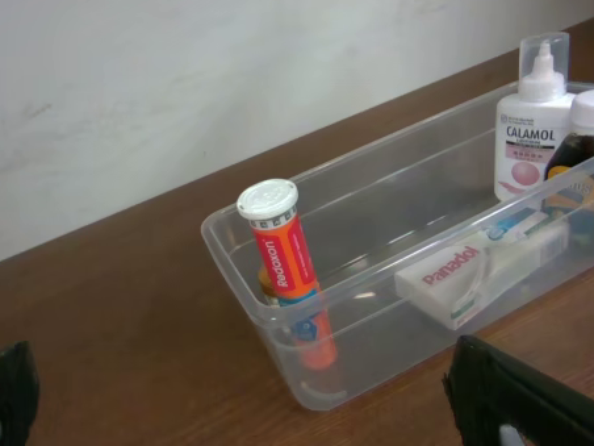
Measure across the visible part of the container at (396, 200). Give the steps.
Real size ≈ 15.6 cm
Edges: (413, 125), (508, 312)
Size in the image = sqrt((508 - 413)^2 + (312 - 125)^2) = 210 px
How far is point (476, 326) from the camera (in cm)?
28.0
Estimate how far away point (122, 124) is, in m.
0.577
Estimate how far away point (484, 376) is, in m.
0.081
